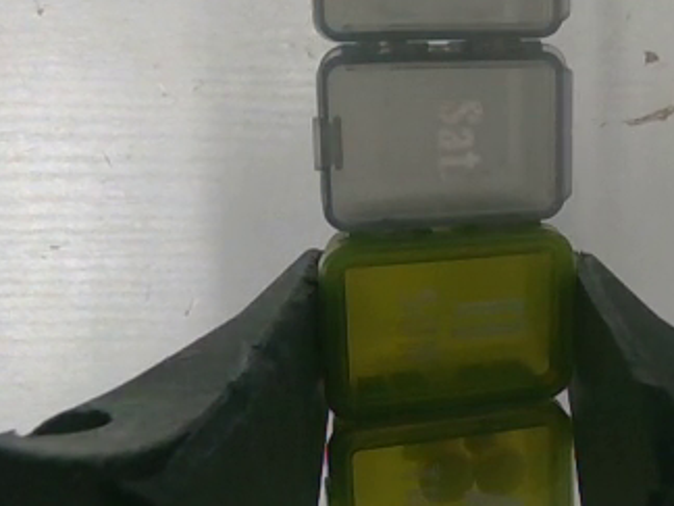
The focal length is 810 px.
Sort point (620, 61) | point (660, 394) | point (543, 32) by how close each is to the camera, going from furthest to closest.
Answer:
point (620, 61)
point (543, 32)
point (660, 394)

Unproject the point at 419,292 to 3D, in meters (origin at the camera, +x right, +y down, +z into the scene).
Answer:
(0.013, 0.006, 0.124)

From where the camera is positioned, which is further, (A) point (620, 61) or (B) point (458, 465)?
(A) point (620, 61)

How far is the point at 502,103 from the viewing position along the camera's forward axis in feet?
0.395

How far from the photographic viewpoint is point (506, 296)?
12.6cm

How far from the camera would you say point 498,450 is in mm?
132

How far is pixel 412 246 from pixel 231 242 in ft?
0.346

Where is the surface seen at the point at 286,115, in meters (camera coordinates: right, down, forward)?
(-0.013, -0.037, 0.217)

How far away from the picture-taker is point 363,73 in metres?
0.119

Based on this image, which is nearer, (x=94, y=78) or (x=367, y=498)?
(x=367, y=498)

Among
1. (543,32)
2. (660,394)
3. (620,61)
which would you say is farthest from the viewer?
(620,61)

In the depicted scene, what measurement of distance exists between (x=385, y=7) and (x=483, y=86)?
19 millimetres

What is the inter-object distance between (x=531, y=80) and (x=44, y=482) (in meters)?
0.093

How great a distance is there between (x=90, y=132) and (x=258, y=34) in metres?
0.050

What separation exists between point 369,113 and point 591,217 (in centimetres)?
11.9

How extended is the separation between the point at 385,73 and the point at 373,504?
68mm

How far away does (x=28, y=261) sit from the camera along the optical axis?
0.224 metres

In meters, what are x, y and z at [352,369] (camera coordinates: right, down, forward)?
(0.003, 0.018, 0.128)

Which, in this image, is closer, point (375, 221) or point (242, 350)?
point (242, 350)

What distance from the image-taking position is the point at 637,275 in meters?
0.220

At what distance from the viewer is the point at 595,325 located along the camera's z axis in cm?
11.1

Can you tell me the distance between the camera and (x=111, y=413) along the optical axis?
0.271ft

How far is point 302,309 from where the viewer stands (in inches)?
4.66
